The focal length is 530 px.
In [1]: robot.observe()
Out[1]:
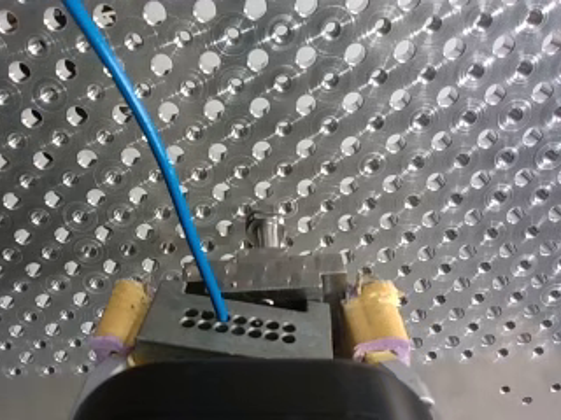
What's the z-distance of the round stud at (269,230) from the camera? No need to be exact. 26 centimeters
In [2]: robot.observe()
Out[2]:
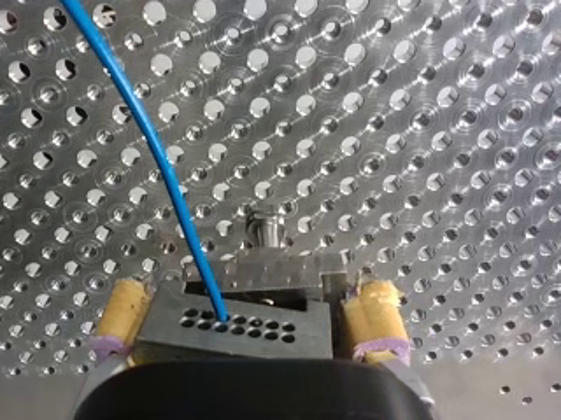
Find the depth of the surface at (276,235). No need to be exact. 26 centimeters
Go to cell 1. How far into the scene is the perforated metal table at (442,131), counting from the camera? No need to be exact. 25 centimeters
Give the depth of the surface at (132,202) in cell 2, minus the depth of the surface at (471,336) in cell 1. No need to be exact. -5 centimeters
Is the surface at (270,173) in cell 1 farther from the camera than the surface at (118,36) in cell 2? yes
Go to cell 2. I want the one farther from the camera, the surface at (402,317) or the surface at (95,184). the surface at (402,317)
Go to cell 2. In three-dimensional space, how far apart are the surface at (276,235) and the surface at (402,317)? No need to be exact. 9 centimeters
